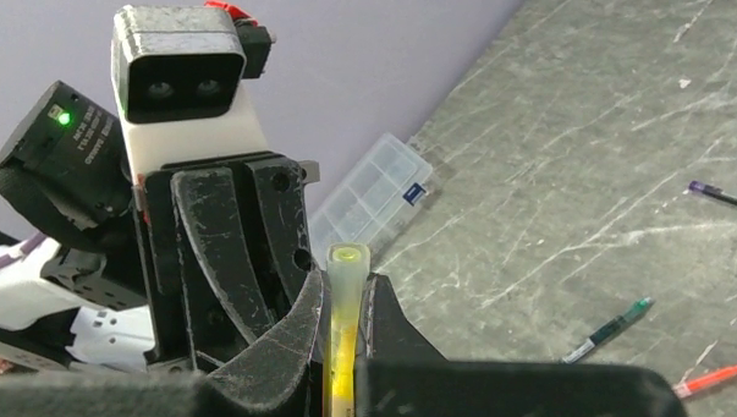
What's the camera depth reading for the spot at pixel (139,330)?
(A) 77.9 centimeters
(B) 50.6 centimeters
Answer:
B
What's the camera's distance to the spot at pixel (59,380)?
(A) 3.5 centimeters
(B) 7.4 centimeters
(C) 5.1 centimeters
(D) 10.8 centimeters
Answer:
A
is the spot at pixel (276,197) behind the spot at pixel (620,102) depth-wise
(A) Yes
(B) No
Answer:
B
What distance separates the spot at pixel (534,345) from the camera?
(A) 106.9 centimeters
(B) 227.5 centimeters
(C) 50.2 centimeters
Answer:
C
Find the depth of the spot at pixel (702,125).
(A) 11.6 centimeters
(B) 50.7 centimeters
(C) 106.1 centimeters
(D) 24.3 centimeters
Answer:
B
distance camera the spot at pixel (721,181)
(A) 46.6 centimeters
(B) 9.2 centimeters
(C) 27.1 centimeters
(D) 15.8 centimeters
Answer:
A
